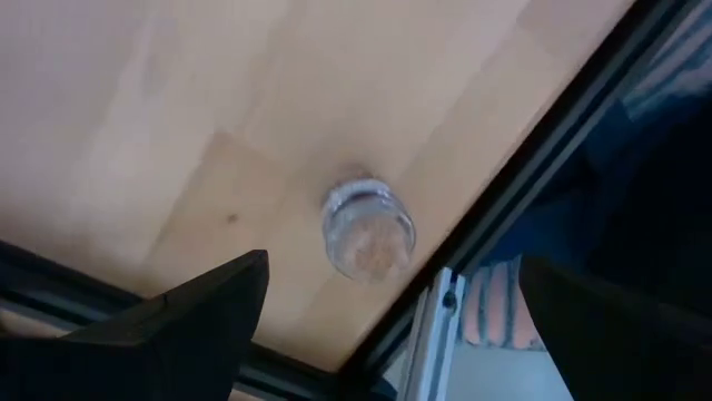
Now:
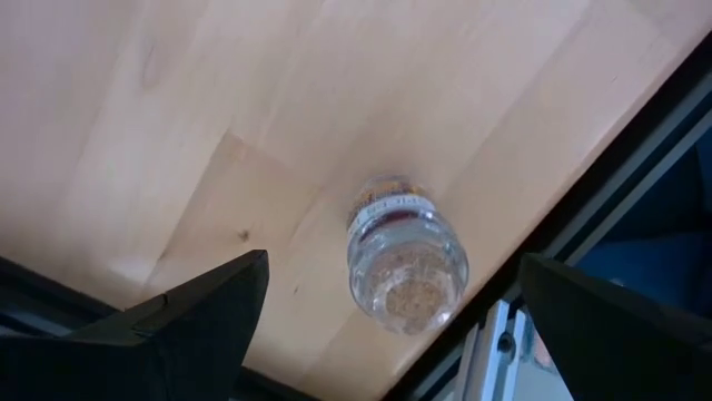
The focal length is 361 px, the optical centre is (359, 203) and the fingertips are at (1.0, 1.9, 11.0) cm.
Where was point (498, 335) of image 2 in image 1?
[443, 295]
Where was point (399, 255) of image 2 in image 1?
[364, 225]
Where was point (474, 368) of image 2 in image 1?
[423, 327]
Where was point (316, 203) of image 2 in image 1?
[293, 188]
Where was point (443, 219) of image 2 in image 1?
[396, 198]
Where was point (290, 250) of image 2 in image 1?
[273, 228]
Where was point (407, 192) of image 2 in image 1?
[369, 177]
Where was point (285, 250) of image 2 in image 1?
[268, 228]
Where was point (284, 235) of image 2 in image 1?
[267, 216]
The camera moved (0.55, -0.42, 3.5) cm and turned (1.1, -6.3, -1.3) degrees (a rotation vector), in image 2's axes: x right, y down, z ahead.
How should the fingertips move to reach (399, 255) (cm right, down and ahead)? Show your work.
Match in image 1: (364, 225)
Lens distortion: small
With the camera's turn undone = (364, 225) rotated by (-1.1, 6.3, 1.3) degrees = (403, 233)
Disparity in y = 233 − 255 = -22 px
Pixels from centre = 233 − 203 = 30 px
Depth = (focal length × move down − pixels from centre × move ahead) ÷ disparity = (361 × (-0.42) − 30 × 3.5) ÷ (-22) = (-151.62 − 105) ÷ (-22) = -256.62 ÷ (-22) = 11.7 cm
Right of the camera = (x − centre x) × depth ÷ focal length = (399 − 359) × 11.7 ÷ 361 = 1.3 cm
Down from the camera = (y − centre y) × depth ÷ focal length = (255 − 203) × 11.7 ÷ 361 = 1.7 cm
From the fingertips = (right, down, depth) − fingertips = (1.3, 1.7, 11.7) − (1.0, 1.9, 11.0) = (0.3, -0.2, 0.7) cm
Would the fingertips close on that exact spot? maybe
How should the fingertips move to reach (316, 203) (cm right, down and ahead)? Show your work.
Match in image 1: (293, 188)
Lens distortion: small
With the camera's turn undone = (293, 188) rotated by (-1.1, 6.3, 1.3) degrees = (334, 194)
Disparity in x = 334 − 316 = 18 px
Pixels from centre = 334 − 359 = -25 px
Depth = (focal length × move right − pixels from centre × move ahead) ÷ disparity = (361 × 0.55 − (-25) × 3.5) ÷ 18 = (198.55 − (-87.5)) ÷ 18 = 286.05 ÷ 18 = 15.9 cm
Right of the camera = (x − centre x) × depth ÷ focal length = (316 − 359) × 15.9 ÷ 361 = -1.9 cm
Down from the camera = (y − centre y) × depth ÷ focal length = (203 − 203) × 15.9 ÷ 361 = 0.0 cm
From the fingertips = (right, down, depth) − fingertips = (-1.9, 0.0, 15.9) − (1.0, 1.9, 11.0) = (-2.9, -1.9, 4.9) cm
Would the fingertips close on that exact spot? no
